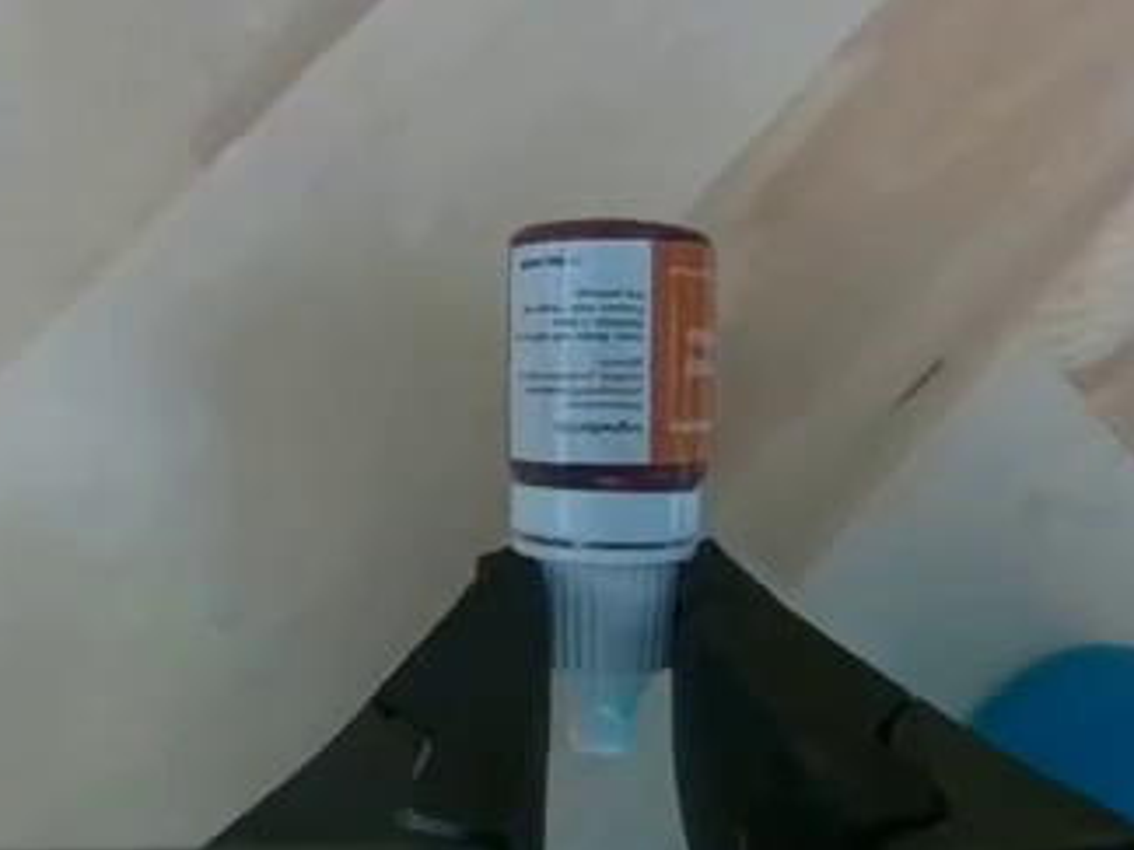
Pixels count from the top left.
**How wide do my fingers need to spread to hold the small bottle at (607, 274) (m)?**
0.016 meters

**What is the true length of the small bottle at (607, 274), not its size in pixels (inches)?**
1.9 inches

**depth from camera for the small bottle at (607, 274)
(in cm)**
9.5 centimeters

